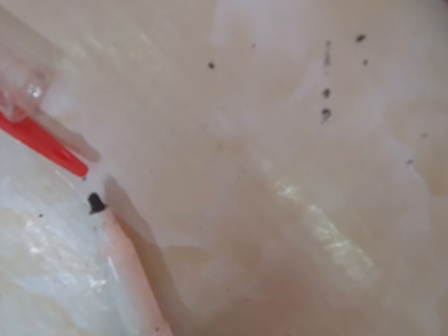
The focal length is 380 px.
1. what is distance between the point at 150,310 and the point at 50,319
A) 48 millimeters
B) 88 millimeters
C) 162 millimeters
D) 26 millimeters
D
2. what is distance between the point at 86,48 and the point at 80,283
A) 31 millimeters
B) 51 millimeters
B
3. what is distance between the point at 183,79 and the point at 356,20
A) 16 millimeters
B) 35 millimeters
B
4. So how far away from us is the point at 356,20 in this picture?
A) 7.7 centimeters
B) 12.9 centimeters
A
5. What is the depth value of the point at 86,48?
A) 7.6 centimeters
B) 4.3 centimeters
A
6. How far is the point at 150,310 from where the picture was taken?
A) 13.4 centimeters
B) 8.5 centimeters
B
